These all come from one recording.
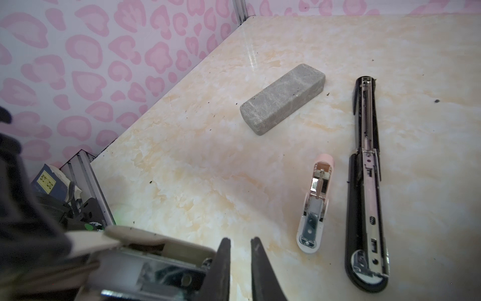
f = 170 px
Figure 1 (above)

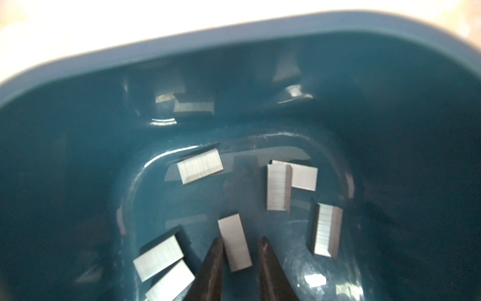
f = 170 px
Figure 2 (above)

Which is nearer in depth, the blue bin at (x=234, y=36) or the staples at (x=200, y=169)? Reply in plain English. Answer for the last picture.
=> Comparing the blue bin at (x=234, y=36) with the staples at (x=200, y=169), the nearer to the camera is the blue bin.
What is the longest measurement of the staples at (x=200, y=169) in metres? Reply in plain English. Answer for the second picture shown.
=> Lengthwise, the staples at (x=200, y=169) comes in at around 0.026 metres.
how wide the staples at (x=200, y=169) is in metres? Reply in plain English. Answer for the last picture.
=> The physical width of the staples at (x=200, y=169) comes out to 0.013 metres.
